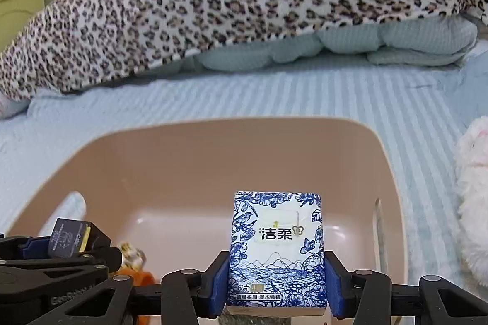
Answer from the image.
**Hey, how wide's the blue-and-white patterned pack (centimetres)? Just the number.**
3.9

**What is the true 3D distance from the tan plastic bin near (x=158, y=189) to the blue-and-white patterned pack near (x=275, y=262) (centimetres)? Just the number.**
24.0

